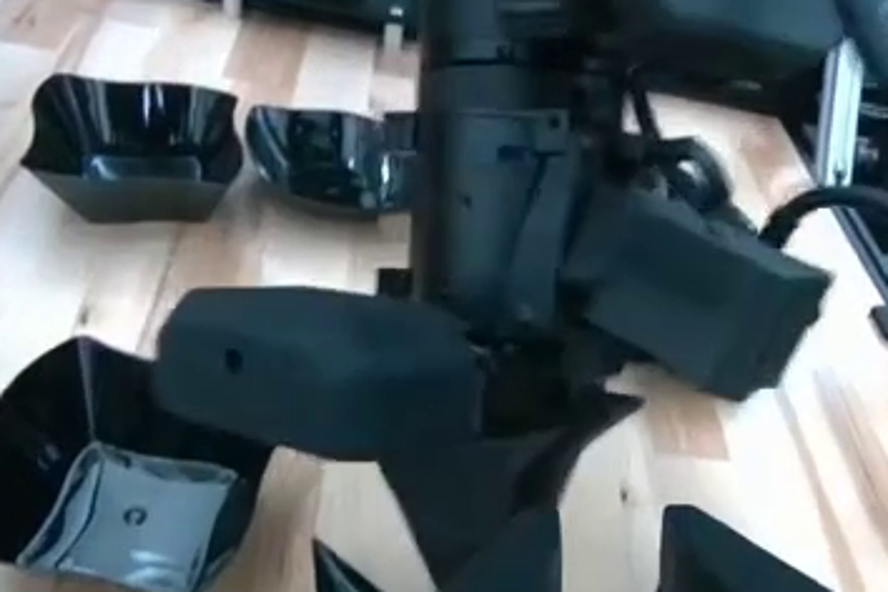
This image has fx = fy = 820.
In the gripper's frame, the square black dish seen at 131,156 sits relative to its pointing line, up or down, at 3.5 centimetres up.
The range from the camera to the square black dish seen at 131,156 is 40.7 centimetres.
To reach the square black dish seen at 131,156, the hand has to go left.
